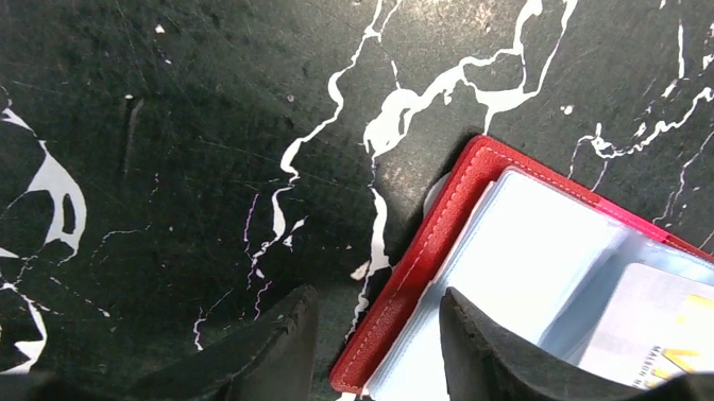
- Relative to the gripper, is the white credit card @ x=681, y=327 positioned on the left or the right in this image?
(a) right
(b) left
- a
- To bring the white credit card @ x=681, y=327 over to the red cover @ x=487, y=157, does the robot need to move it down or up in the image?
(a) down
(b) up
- b
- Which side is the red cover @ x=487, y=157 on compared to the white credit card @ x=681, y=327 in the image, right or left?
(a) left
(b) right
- a
